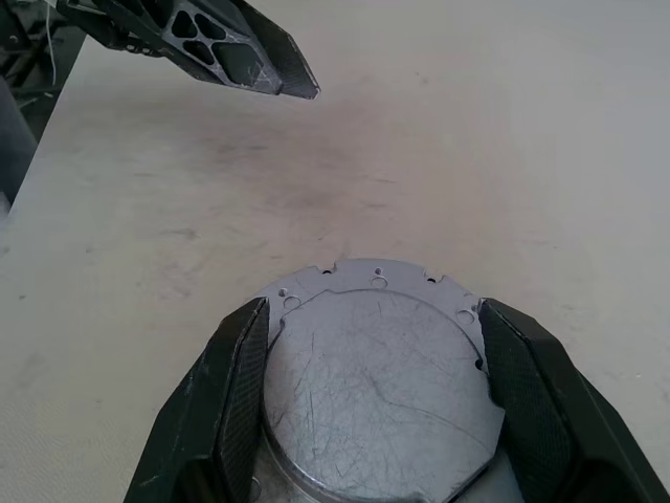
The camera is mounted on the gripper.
Input: Depth estimate for the lid near column 380, row 393, please. I need it in centimetres.
Output: Approximately 9.0cm.
Input: Which has the larger distance to the camera, pixel column 553, row 436 or pixel column 140, row 26?
Output: Pixel column 140, row 26.
Input: Is pixel column 164, row 161 more than 40cm from where the picture was taken?
Output: No.
